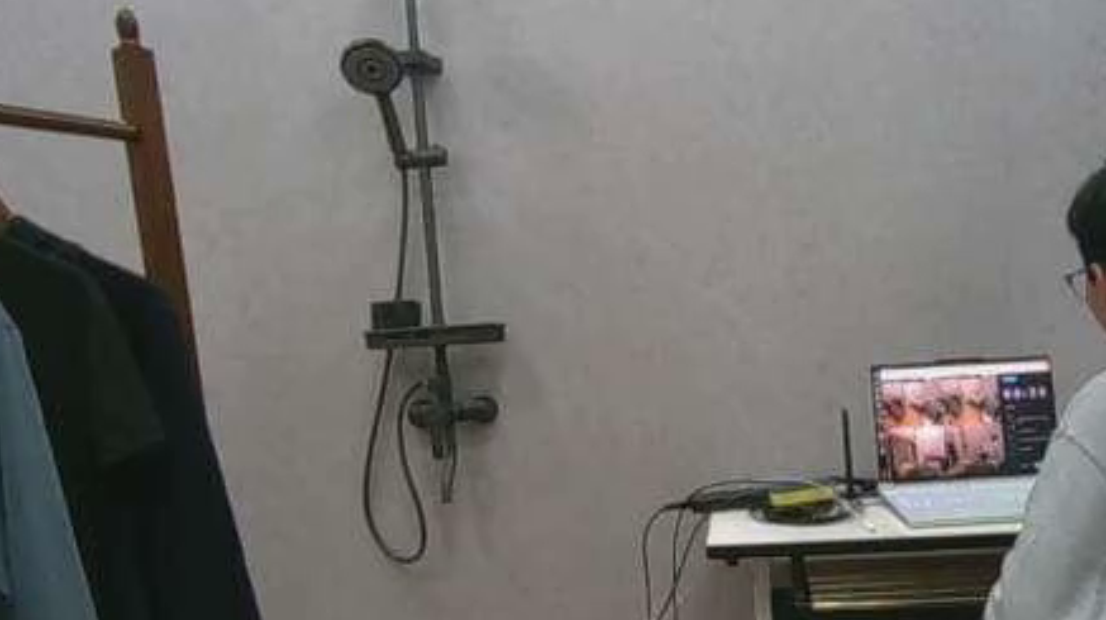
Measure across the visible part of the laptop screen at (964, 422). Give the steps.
True size ≈ 21.9 cm
Edges: (960, 361), (968, 477)
Size in pixels = sqrt((968 - 960)^2 + (477 - 361)^2) = 116 px
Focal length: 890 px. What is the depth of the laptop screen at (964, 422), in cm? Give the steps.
Depth = focal length * true size / size in pixels = 890 * 21.9 / 116 = 168.0 cm
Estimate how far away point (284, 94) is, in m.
1.830
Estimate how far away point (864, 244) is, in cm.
180.3
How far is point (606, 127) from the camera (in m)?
1.800
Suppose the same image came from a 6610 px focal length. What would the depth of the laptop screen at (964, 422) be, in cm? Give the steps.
Depth = focal length * true size / size in pixels = 6610 * 21.9 / 116 = 1247.9 cm
